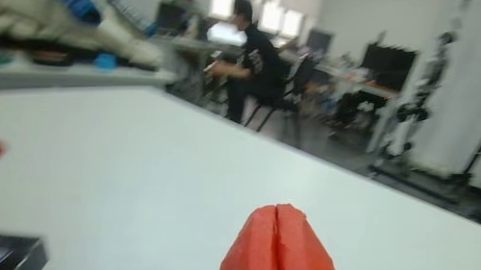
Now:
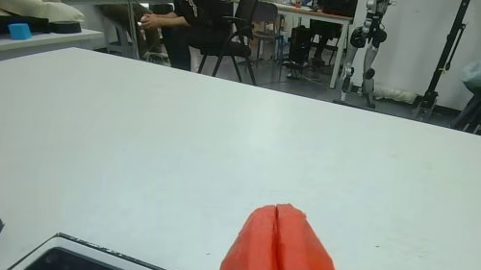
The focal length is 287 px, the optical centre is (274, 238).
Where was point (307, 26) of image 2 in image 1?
[355, 94]
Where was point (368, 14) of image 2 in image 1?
[419, 93]
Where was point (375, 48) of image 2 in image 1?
[417, 124]
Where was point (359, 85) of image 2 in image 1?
[395, 155]
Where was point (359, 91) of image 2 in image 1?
[395, 160]
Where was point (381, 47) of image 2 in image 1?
[423, 124]
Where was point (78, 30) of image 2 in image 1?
[156, 68]
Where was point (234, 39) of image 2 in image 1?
[286, 98]
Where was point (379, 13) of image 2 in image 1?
[426, 94]
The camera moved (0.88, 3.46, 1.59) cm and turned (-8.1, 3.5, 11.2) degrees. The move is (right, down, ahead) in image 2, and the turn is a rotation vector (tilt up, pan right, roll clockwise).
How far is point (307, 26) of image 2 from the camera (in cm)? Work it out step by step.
Match in image 1: (355, 94)
Lens distortion: small
Corrected for the turn = (355, 94) rotated by (8.1, -3.5, -11.2) degrees = (307, 29)
Parallax in y = 29 - 26 = 3 px, too small to triangulate
Estimated depth ≈ 343.6 cm
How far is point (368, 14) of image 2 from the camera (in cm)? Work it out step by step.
Match in image 1: (419, 93)
Lens distortion: small
Corrected for the turn = (419, 93) rotated by (8.1, -3.5, -11.2) degrees = (373, 16)
Parallax in x = 373 - 368 = 5 px, too small to triangulate
Estimated depth ≈ 260.1 cm
